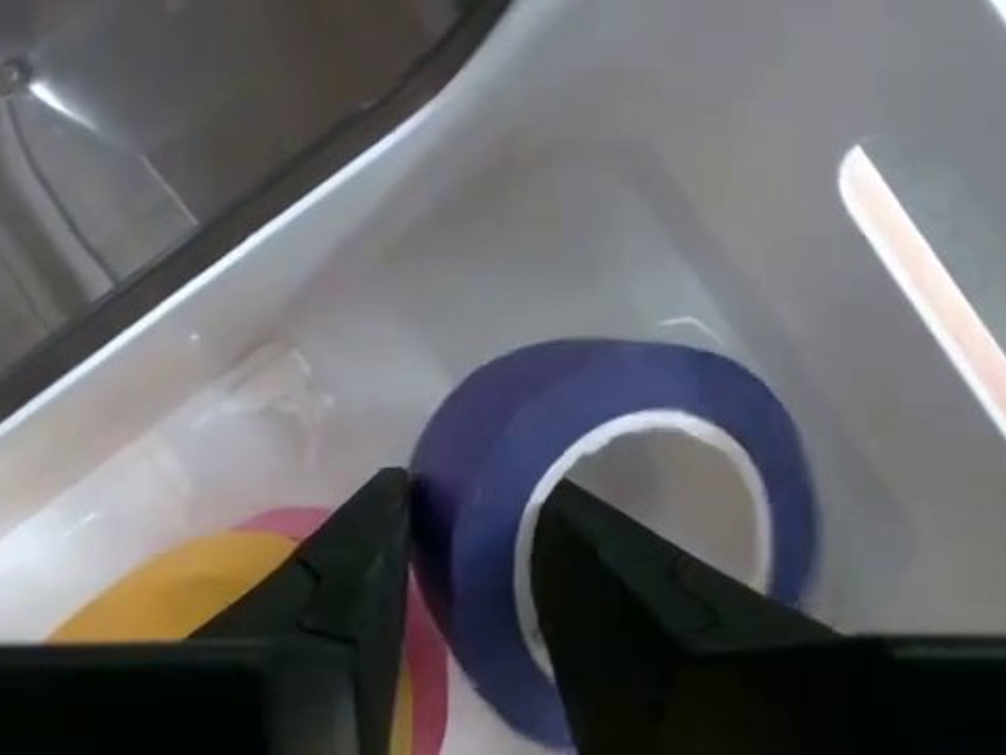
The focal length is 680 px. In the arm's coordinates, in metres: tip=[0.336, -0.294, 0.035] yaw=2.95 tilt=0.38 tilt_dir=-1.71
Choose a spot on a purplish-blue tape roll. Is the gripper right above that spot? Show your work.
Purplish-blue tape roll: pixel (489, 445)
Going straight down, the gripper lands at: (474, 494)
Error right in the picture: about 0.000 m
Error up in the picture: about 0.009 m
Picture right, in the arm's axes = (cos(yaw), sin(yaw)) = (cos(2.95), sin(2.95)) = (-0.982, 0.190)
Picture up, in the arm's axes = (-sin(yaw), cos(yaw)) = (-0.190, -0.982)
Move = error right * picture right + error up * picture up = 0.000 * (-0.982, 0.190) + 0.009 * (-0.190, -0.982) = (-0.002, -0.009) m
Target = tip + move = (0.336, -0.294) + (-0.002, -0.009) = (0.334, -0.303) m
Distance to move = sqrt((-0.002)^2 + (-0.009)^2) = 0.009 m
Lined up (within 0.02 m)? 0.009 < 0.02, so yes
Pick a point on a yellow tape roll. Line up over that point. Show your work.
Yellow tape roll: pixel (187, 588)
Going straight down, the gripper lands at: (474, 494)
Error right in the picture: about -0.041 m
Error up in the picture: about -0.012 m
Picture right, in the arm's axes = (cos(yaw), sin(yaw)) = (cos(2.95), sin(2.95)) = (-0.982, 0.190)
Picture up, in the arm's axes = (-sin(yaw), cos(yaw)) = (-0.190, -0.982)
Move = error right * picture right + error up * picture up = -0.041 * (-0.982, 0.190) + (-0.012) * (-0.190, -0.982) = (0.043, 0.004) m
Target = tip + move = (0.336, -0.294) + (0.043, 0.004) = (0.379, -0.290) m
Distance to move = sqrt(0.043^2 + 0.004^2) = 0.043 m
Lined up to begin with (within 0.02 m)? 0.043 >= 0.02, so no
